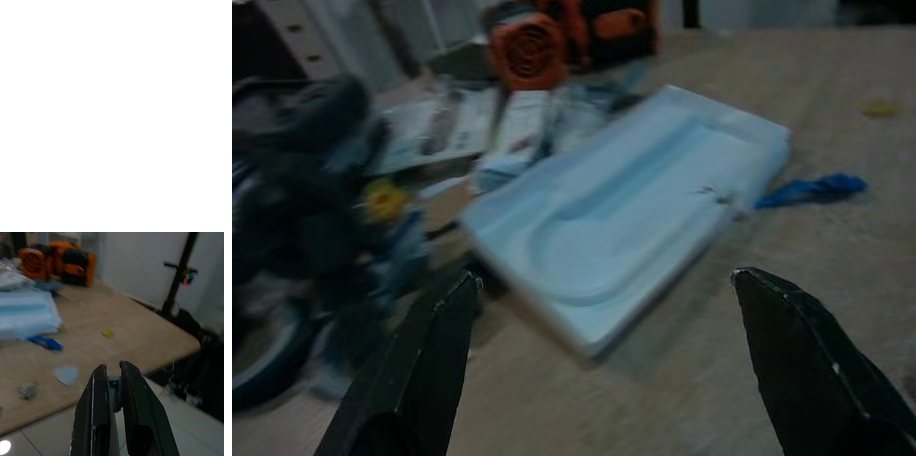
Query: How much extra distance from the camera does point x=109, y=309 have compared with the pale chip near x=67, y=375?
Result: Around 17.0 centimetres
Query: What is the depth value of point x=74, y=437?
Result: Around 6.5 centimetres
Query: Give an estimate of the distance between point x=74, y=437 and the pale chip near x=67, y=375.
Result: Around 19.2 centimetres
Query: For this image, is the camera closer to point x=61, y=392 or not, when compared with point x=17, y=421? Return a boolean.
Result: False
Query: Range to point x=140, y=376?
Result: Around 9.0 centimetres
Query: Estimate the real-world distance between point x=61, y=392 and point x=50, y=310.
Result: Around 16.9 centimetres
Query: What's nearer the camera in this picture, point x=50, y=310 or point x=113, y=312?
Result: Point x=50, y=310
